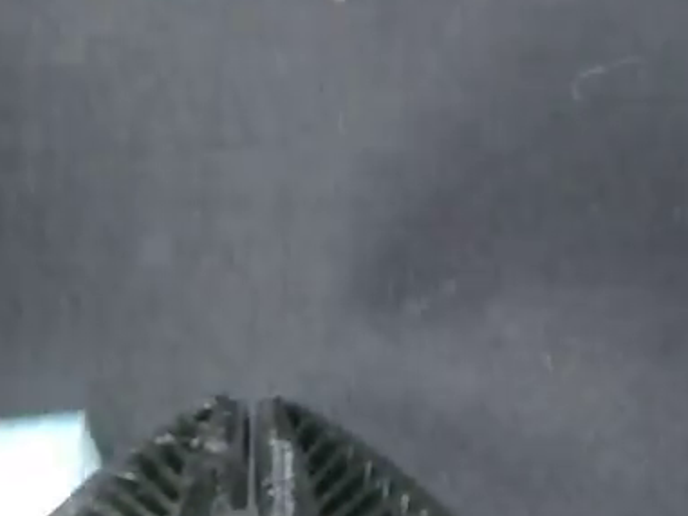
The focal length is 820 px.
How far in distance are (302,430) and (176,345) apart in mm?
38

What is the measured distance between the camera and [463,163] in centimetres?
13.5

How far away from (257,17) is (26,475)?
3.65 inches

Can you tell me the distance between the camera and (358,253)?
0.141 metres

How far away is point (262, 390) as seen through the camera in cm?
15.2

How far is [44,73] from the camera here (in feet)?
0.425

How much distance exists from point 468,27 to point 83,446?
10.2cm

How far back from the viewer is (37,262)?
0.468 feet

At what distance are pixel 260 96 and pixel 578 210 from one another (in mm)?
55

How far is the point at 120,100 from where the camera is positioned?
13.1 centimetres

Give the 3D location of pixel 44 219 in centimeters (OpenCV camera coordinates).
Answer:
(-5.1, -0.7, 13.9)

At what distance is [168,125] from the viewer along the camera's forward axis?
0.132 meters

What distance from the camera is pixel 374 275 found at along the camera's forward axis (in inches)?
5.62

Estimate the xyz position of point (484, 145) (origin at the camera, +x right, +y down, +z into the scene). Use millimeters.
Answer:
(22, -18, 133)

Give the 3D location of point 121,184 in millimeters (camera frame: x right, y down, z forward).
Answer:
(-37, -12, 137)

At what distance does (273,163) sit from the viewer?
0.442ft

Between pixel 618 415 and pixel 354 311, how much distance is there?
0.175 feet

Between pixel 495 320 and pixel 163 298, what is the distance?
0.059 metres
